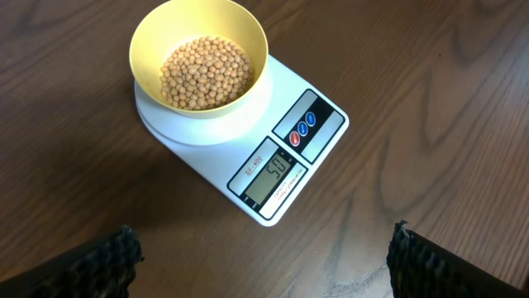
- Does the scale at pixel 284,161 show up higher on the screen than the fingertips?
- yes
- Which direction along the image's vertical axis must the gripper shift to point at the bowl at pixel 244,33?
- up
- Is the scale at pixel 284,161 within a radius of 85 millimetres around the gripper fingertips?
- no
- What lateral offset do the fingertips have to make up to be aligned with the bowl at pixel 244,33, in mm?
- 22 millimetres left
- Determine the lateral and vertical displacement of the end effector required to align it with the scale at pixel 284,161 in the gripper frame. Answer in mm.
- 19 millimetres right; 61 millimetres down
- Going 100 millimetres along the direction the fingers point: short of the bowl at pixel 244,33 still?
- yes
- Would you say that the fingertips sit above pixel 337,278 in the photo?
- yes
